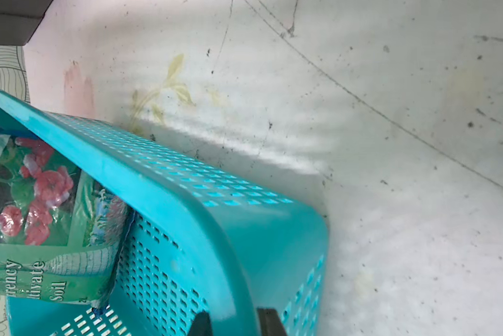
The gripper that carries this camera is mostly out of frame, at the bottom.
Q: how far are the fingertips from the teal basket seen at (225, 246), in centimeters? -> 3.1
